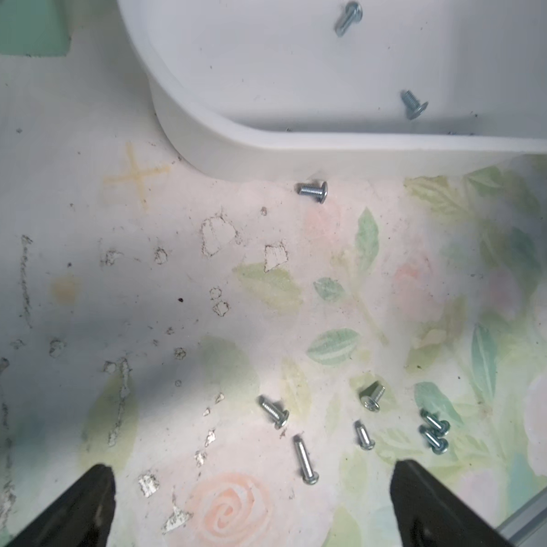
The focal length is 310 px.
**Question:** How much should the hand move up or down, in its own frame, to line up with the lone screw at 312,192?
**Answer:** 5.5 cm up

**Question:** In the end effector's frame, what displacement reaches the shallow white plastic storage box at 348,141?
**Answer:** 3.5 cm right; 8.2 cm up; 6.6 cm forward

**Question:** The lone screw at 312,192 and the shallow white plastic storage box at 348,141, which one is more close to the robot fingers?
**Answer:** shallow white plastic storage box

